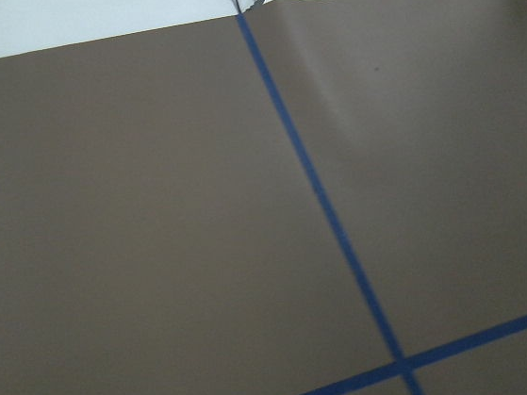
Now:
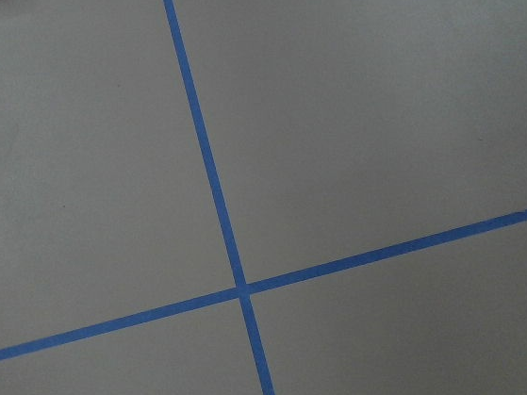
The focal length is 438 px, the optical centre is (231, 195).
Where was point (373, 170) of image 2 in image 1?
[54, 367]
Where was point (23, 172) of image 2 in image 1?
out of view
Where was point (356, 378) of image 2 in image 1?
out of view
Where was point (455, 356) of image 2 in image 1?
out of view
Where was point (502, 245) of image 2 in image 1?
out of view
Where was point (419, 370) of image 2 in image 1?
out of view
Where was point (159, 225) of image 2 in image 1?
out of view
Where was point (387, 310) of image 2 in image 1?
out of view
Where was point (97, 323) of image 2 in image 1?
out of view
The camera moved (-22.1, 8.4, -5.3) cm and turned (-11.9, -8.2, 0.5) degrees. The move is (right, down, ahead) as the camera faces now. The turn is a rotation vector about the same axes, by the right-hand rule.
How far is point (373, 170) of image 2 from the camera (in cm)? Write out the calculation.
Same point in image 1: (54, 367)
Lens distortion: small
Corrected for the turn = (54, 367) rotated by (11.9, 8.2, -0.5) degrees = (132, 265)
Disparity in x = 132 - 373 = -241 px
Pixels from centre = 132 - 231 = -99 px
Depth = (focal length * move right - pixels from centre * move ahead) / disparity = (438 * (-22.1) - (-99) * (-5.3)) / (-241) = (-9679.8 - 524.7) / (-241) = -10204.5 / (-241) = 42.3 cm
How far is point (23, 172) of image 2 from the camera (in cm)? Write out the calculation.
Same point in image 1: out of view, so can't triangulate
Depth ~ 45.6 cm
